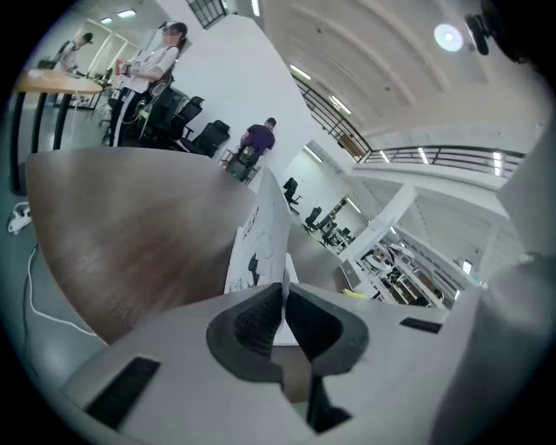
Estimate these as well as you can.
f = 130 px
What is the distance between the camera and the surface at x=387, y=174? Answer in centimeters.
The camera is 249.6 cm from the surface at x=387, y=174.

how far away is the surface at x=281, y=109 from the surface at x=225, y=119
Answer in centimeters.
Roughly 113.2 cm in a straight line.

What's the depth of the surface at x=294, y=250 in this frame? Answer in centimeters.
Depth: 52.1 cm.

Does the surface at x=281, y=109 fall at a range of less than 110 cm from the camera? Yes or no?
No.

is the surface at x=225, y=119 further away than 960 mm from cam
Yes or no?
Yes.

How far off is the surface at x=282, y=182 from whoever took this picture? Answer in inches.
Depth: 205.7 in.

